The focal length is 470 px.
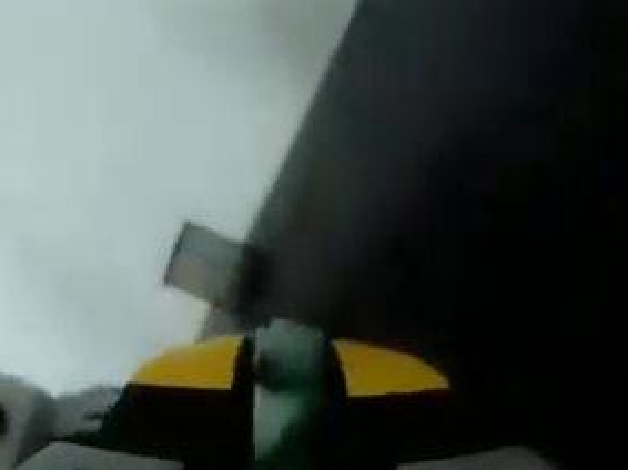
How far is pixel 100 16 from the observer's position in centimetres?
58.2

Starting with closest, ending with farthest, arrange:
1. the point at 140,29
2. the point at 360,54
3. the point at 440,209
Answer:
1. the point at 440,209
2. the point at 360,54
3. the point at 140,29

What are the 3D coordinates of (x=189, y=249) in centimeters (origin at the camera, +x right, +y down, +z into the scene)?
(-13.9, 1.9, 51.9)

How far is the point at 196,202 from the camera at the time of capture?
2.740 feet

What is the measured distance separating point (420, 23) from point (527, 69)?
143mm

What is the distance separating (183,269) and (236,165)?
285mm

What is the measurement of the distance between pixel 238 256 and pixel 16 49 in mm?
527

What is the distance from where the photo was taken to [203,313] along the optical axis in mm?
1097

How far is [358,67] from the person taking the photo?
0.393m

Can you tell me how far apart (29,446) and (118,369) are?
1.335 meters

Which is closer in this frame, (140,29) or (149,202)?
(140,29)

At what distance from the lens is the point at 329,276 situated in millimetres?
264

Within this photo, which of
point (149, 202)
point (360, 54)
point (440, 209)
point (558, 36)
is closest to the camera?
point (558, 36)

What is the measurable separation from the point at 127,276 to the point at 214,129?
488 mm

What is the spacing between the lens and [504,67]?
142 millimetres

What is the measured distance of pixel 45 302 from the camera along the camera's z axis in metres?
1.187

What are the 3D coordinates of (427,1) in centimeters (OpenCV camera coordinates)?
(7.0, -13.6, 25.0)

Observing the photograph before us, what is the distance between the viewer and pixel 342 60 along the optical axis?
496mm

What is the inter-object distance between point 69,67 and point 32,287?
29.76 inches

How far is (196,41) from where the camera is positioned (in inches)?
23.84

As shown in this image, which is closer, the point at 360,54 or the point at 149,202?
the point at 360,54

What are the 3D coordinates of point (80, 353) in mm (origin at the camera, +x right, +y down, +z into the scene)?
(-751, 432, 1399)

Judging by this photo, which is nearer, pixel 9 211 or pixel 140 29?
pixel 140 29
